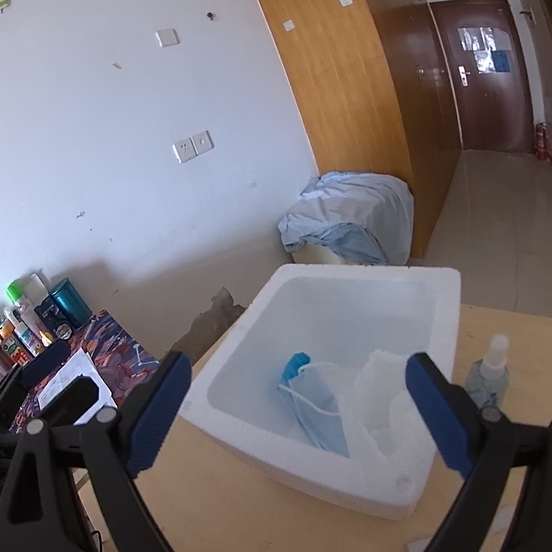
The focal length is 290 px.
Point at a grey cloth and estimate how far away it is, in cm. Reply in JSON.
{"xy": [356, 214], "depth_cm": 125.1}
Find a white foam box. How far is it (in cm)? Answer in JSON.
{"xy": [329, 312], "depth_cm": 27.5}
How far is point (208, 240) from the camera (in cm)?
118.0
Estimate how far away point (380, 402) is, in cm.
17.1
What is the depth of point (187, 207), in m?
1.07
